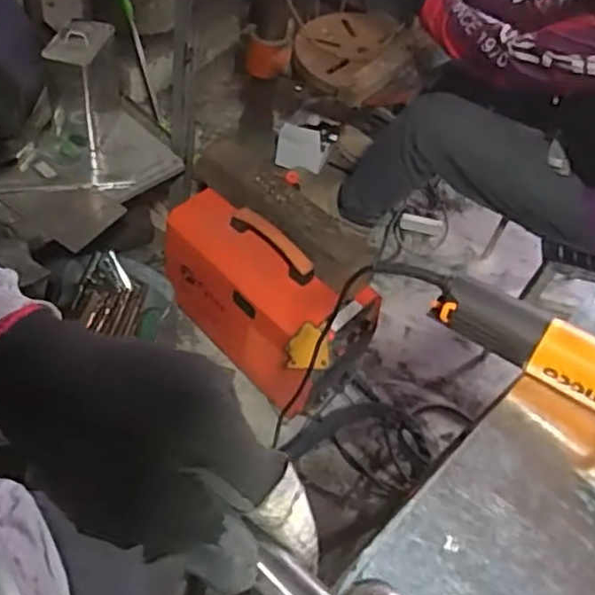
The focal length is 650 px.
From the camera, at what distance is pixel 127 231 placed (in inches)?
67.16

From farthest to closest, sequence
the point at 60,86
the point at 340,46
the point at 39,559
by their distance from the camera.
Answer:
the point at 340,46
the point at 60,86
the point at 39,559

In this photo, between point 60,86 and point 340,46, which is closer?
point 60,86

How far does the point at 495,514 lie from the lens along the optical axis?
595 mm

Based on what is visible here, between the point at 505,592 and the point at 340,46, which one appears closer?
the point at 505,592

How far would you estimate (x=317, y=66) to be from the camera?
1.534 m

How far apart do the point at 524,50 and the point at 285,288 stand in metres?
0.617

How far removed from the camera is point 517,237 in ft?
6.826

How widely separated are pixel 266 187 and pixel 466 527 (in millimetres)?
908

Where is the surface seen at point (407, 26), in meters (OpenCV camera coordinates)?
(0.270, -0.681, 1.613)

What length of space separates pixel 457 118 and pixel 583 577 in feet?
3.253

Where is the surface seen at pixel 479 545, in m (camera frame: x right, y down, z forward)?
(0.135, 0.188, 0.581)

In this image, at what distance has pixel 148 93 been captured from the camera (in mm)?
2020

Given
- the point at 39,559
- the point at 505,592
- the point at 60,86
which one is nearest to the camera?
the point at 39,559

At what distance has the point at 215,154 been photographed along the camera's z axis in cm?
144.6

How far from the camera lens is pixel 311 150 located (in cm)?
182.1

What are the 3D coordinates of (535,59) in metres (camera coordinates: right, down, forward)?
(0.396, -0.409, 1.140)

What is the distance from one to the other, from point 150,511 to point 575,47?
1087 mm

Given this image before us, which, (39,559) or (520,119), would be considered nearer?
(39,559)

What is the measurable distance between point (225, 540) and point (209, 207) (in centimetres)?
121.1

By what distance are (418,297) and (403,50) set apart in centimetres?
64.9

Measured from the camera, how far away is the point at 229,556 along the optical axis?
10.88 inches

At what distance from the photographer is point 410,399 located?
170.9 cm
